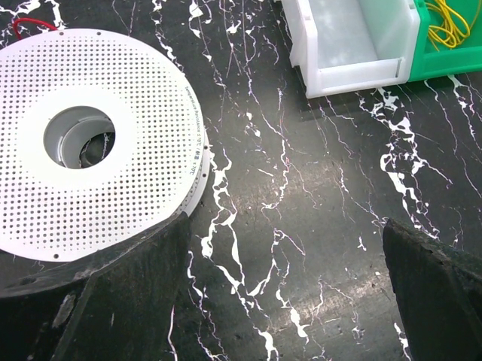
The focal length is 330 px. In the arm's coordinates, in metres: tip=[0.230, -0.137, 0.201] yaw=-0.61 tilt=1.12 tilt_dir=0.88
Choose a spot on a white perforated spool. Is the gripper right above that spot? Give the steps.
White perforated spool: at (56, 212)
Going straight down, the gripper lands at: (256, 243)
Error right in the picture ≈ -0.158 m
Error up in the picture ≈ 0.018 m
Picture right, in the arm's axes = (cos(yaw), sin(yaw)) = (cos(-0.61), sin(-0.61)) = (0.820, -0.573)
Picture up, in the arm's axes = (-sin(yaw), cos(yaw)) = (0.573, 0.820)
Move = error right · picture right + error up · picture up = -0.158 · (0.820, -0.573) + 0.018 · (0.573, 0.820) = (-0.119, 0.105) m
Target = tip + move = (0.230, -0.137) + (-0.119, 0.105) = (0.111, -0.032) m
Length of the move = √((-0.119)² + 0.105²) = 0.159 m
Lined up (within 0.02 m)? 0.159 ≥ 0.02, so no
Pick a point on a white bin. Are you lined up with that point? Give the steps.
White bin: at (354, 35)
Going straight down, the gripper lands at: (256, 243)
Error right in the picture ≈ 0.113 m
Error up in the picture ≈ 0.254 m
Picture right, in the arm's axes = (cos(yaw), sin(yaw)) = (cos(-0.61), sin(-0.61)) = (0.820, -0.573)
Picture up, in the arm's axes = (-sin(yaw), cos(yaw)) = (0.573, 0.820)
Move = error right · picture right + error up · picture up = 0.113 · (0.820, -0.573) + 0.254 · (0.573, 0.820) = (0.238, 0.144) m
Target = tip + move = (0.230, -0.137) + (0.238, 0.144) = (0.468, 0.007) m
Length of the move = √(0.238² + 0.144²) = 0.278 m
Lined up (within 0.02 m)? 0.278 ≥ 0.02, so no
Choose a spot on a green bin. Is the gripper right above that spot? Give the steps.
Green bin: at (474, 56)
Going straight down, the gripper lands at: (256, 243)
Error right in the picture ≈ 0.242 m
Error up in the picture ≈ 0.213 m
Picture right, in the arm's axes = (cos(yaw), sin(yaw)) = (cos(-0.61), sin(-0.61)) = (0.820, -0.573)
Picture up, in the arm's axes = (-sin(yaw), cos(yaw)) = (0.573, 0.820)
Move = error right · picture right + error up · picture up = 0.242 · (0.820, -0.573) + 0.213 · (0.573, 0.820) = (0.320, 0.036) m
Target = tip + move = (0.230, -0.137) + (0.320, 0.036) = (0.550, -0.101) m
Length of the move = √(0.320² + 0.036²) = 0.322 m
Lined up (within 0.02 m)? 0.322 ≥ 0.02, so no
